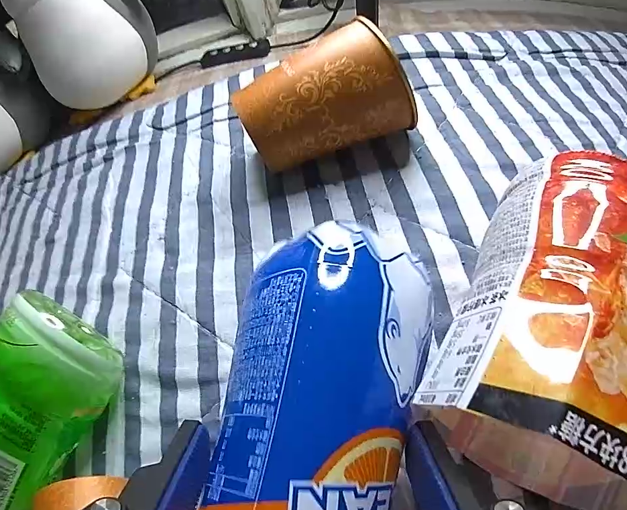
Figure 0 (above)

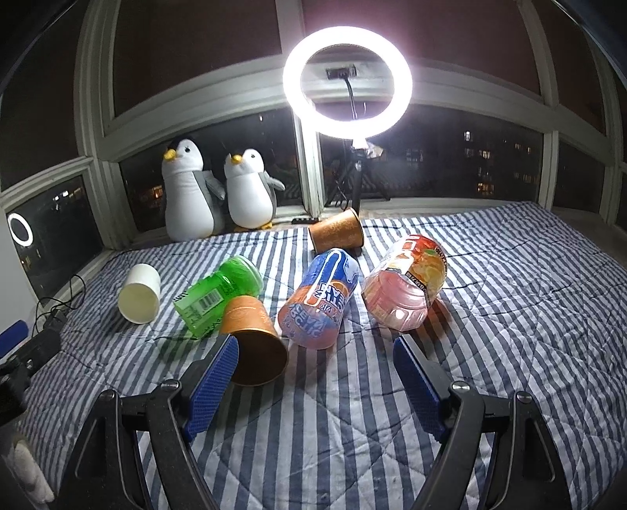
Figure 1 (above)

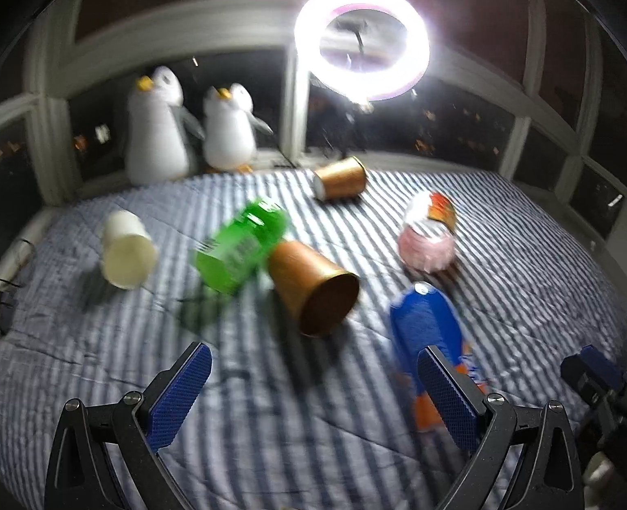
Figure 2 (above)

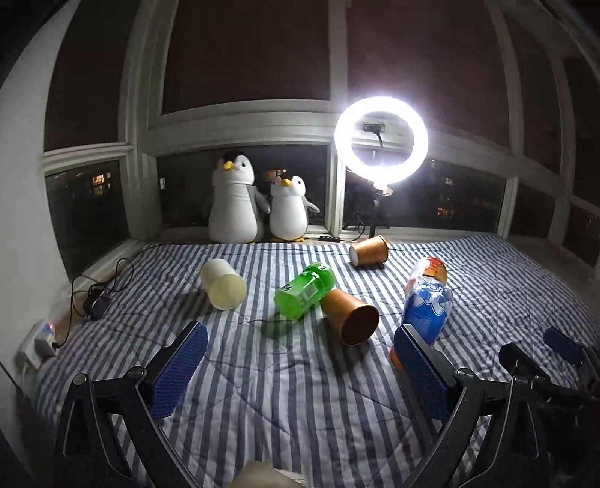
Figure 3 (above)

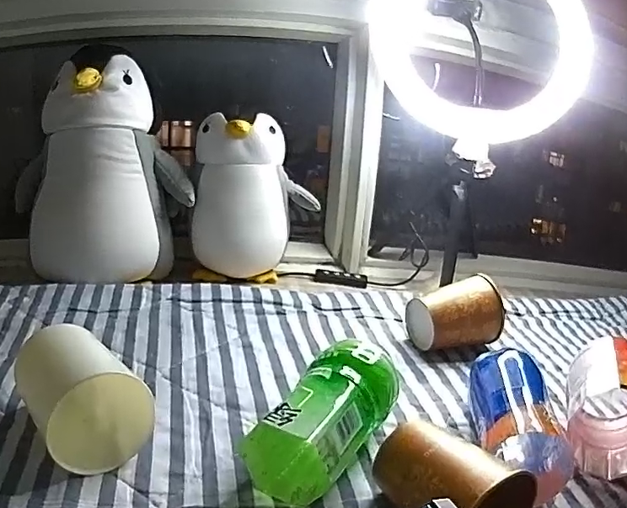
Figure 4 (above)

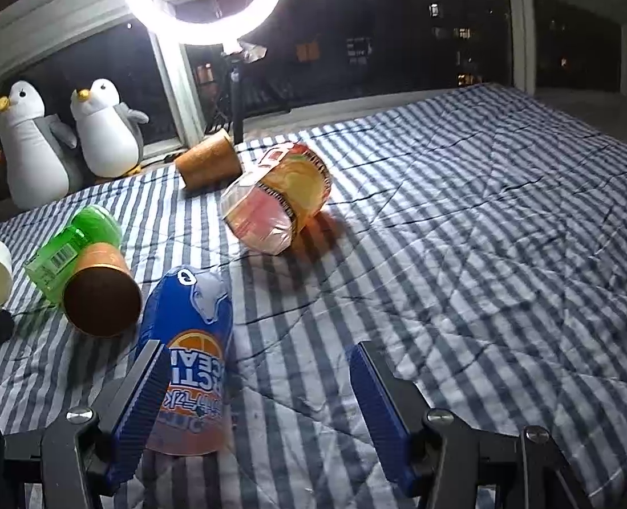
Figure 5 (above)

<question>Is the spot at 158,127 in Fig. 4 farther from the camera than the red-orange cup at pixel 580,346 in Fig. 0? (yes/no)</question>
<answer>yes</answer>
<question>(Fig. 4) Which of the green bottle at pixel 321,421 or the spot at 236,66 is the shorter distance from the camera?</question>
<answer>the green bottle at pixel 321,421</answer>
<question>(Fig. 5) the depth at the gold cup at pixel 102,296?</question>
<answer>approx. 280 millimetres</answer>
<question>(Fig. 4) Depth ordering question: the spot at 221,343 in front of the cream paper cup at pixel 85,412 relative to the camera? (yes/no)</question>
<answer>no</answer>
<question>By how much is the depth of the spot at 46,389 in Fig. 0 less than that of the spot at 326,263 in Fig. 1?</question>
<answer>159 millimetres</answer>
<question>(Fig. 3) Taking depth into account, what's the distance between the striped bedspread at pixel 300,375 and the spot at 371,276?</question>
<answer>approx. 328 millimetres</answer>
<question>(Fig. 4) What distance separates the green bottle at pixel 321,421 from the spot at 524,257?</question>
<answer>approx. 694 millimetres</answer>
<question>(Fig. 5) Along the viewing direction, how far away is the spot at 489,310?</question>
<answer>approx. 261 millimetres</answer>
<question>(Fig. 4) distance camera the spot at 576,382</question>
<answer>approx. 388 millimetres</answer>
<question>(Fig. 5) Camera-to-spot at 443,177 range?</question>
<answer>approx. 433 millimetres</answer>
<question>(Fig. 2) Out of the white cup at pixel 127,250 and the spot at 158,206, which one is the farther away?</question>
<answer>the spot at 158,206</answer>
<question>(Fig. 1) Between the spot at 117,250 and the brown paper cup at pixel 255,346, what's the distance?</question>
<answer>approx. 841 millimetres</answer>
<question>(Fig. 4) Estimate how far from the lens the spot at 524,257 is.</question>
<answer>approx. 871 millimetres</answer>
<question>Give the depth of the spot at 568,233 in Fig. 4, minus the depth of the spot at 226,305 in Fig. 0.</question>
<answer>671 millimetres</answer>
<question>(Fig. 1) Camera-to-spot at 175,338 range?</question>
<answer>approx. 295 millimetres</answer>
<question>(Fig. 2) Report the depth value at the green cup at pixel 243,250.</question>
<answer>approx. 260 millimetres</answer>
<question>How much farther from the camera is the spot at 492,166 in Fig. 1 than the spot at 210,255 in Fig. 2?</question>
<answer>361 millimetres</answer>
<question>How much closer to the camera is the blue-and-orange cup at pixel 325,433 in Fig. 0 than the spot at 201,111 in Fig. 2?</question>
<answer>416 millimetres</answer>
